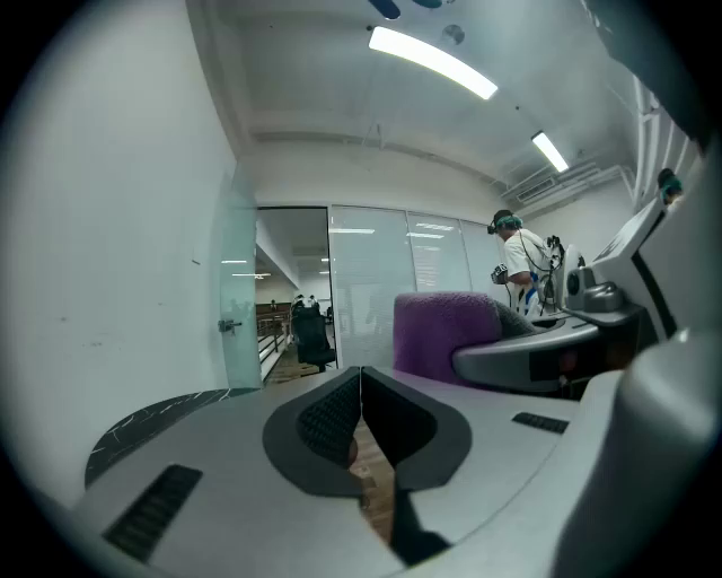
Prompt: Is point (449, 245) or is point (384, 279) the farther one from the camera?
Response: point (449, 245)

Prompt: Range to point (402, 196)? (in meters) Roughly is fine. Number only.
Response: 2.3

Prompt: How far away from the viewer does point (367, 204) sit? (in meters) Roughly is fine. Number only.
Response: 2.2

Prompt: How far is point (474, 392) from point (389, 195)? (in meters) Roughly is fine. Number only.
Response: 2.6

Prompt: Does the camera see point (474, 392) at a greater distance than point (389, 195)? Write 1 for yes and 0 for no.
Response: 0

